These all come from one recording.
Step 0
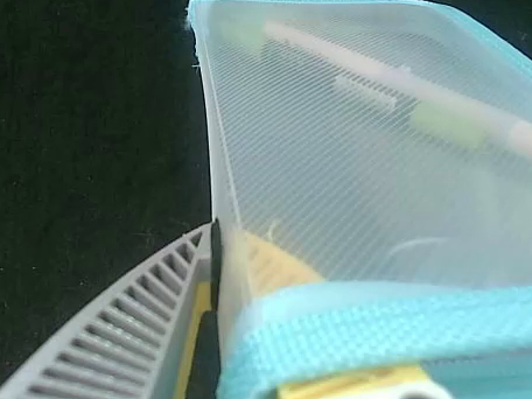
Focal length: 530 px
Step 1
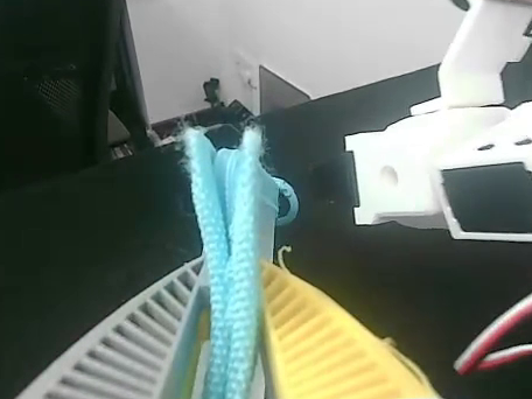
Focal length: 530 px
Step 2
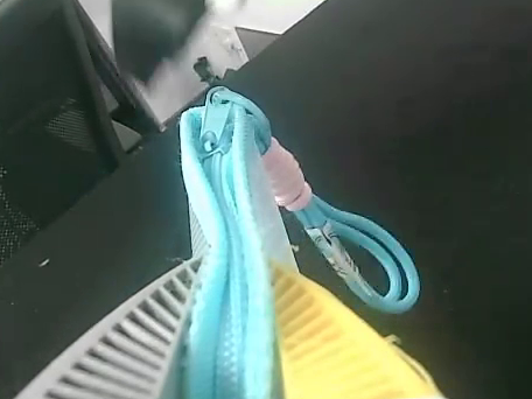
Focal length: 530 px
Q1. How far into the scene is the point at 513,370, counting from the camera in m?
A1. 0.271 m.

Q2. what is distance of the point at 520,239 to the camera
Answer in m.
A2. 0.309 m.

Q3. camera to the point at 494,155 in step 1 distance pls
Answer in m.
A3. 0.180 m.

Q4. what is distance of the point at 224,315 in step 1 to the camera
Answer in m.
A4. 0.110 m.

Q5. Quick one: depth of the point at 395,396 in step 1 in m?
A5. 0.081 m.

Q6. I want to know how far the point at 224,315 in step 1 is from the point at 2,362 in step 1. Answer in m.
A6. 0.303 m.

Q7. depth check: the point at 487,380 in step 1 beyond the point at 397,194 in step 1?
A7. Yes.

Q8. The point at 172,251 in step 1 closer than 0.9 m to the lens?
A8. Yes.

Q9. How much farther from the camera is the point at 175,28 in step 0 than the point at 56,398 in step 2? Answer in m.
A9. 0.211 m.

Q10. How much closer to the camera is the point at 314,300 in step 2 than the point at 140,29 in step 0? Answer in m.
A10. 0.187 m.

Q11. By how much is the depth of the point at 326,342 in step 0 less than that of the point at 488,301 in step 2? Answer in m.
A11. 0.209 m.

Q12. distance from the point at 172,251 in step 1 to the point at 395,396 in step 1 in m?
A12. 0.354 m.

